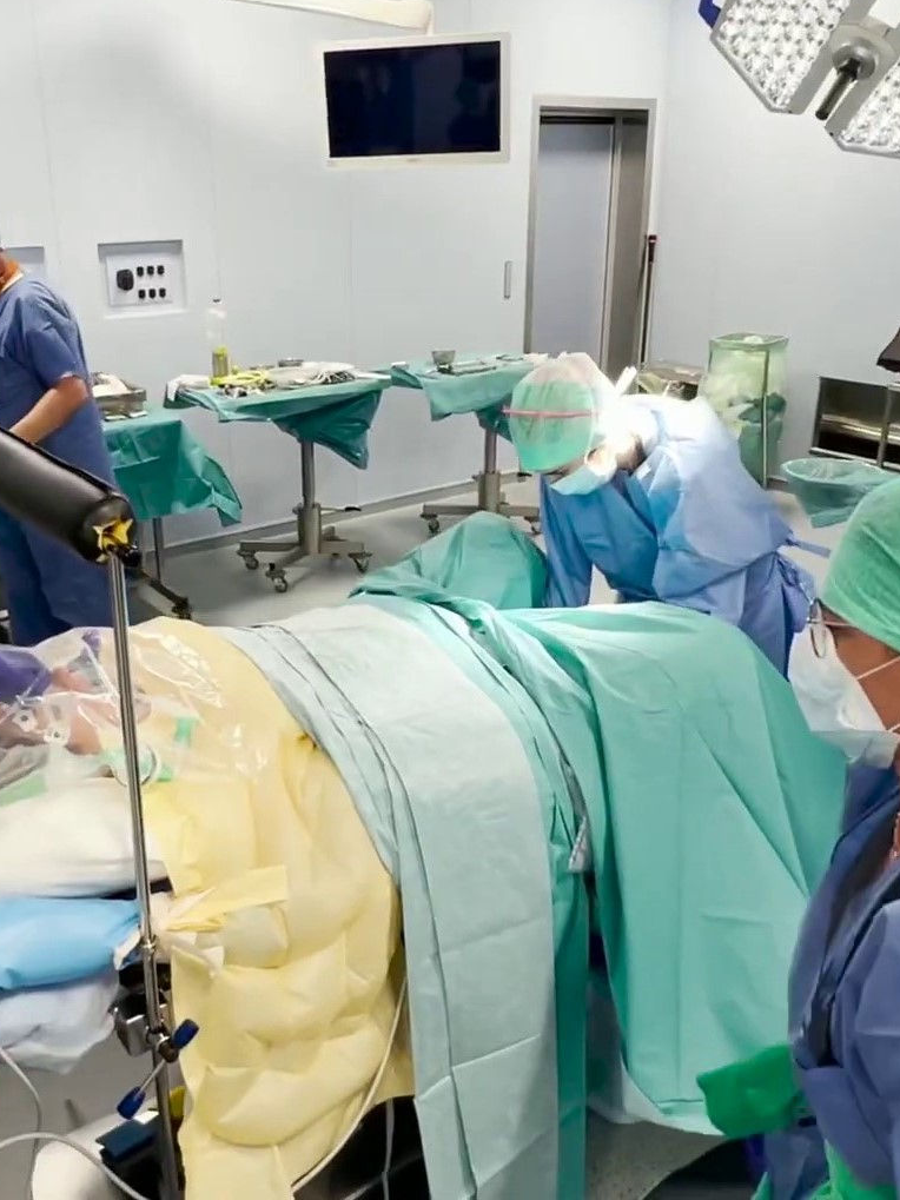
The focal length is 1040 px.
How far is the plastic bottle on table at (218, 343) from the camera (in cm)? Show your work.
Endpoints: (214, 298), (221, 378)
Physical span ≈ 33.8 cm
Span in the image = sqrt((221 - 214)^2 + (378 - 298)^2) = 80 px
Depth = focal length * physical span / span in the image = 1040 * 33.8 / 80 = 439.4 cm
